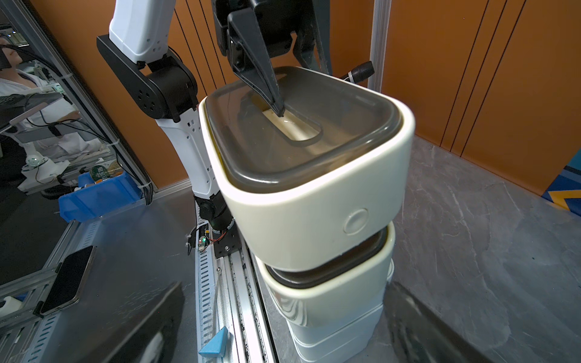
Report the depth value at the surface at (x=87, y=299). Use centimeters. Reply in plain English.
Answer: Depth: 50.6 cm.
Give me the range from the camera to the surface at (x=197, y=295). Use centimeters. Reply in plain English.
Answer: Roughly 46.7 cm.
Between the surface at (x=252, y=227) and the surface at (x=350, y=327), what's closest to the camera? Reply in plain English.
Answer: The nearer one is the surface at (x=252, y=227).
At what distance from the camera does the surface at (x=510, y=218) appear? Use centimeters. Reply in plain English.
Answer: Roughly 47.7 cm from the viewpoint.
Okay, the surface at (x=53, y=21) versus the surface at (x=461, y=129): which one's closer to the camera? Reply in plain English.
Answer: Looks like the surface at (x=53, y=21).
